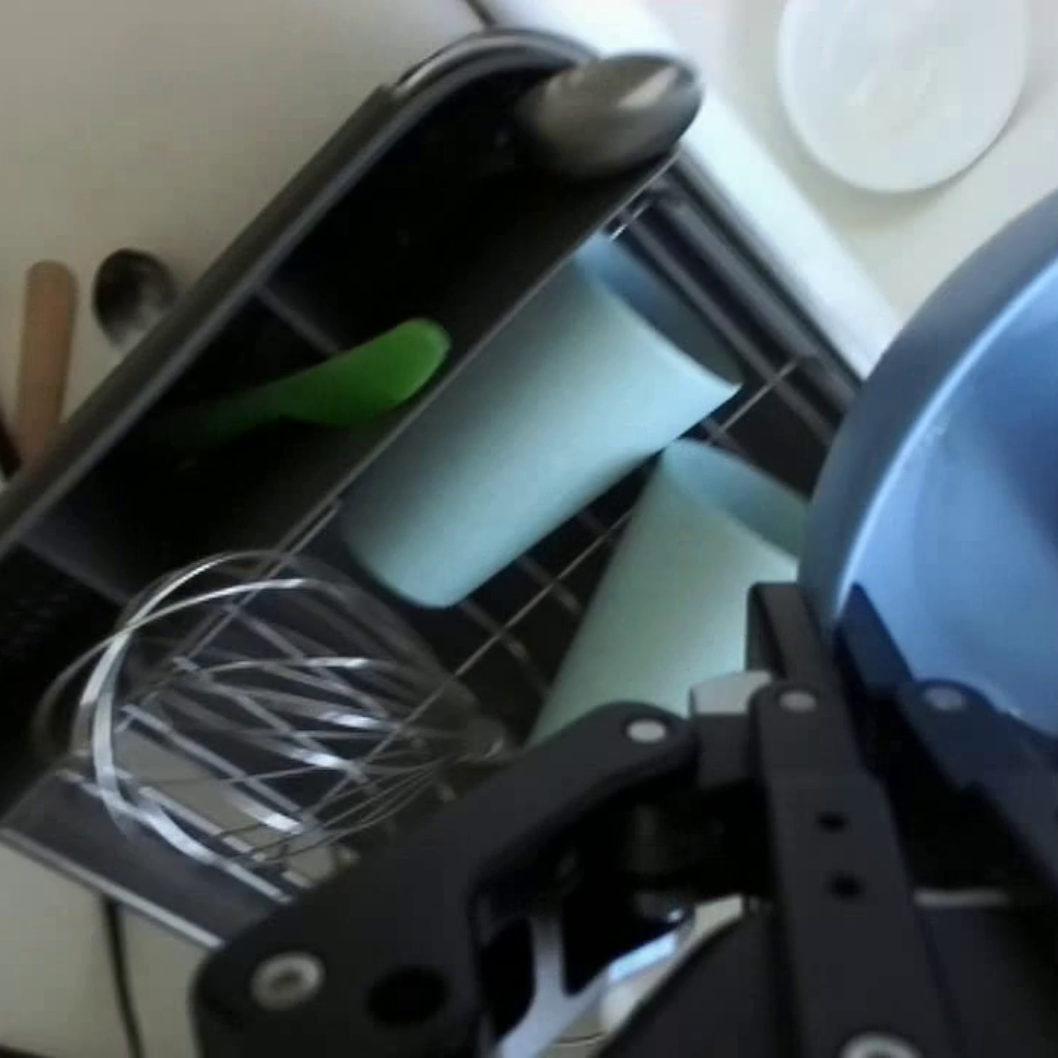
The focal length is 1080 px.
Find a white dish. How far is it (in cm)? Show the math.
Pixel: (898, 68)
Edge pixels: (781, 96), (1019, 96)
Apparent span = 1019 − 781 = 238 px
Physical span ≈ 13.5 cm
Depth = focal length × physical span ÷ apparent span = 1080 × 13.5 ÷ 238 = 61.3 cm
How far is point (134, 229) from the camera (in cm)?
41.2
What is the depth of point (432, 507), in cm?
36.0
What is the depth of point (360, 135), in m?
0.277
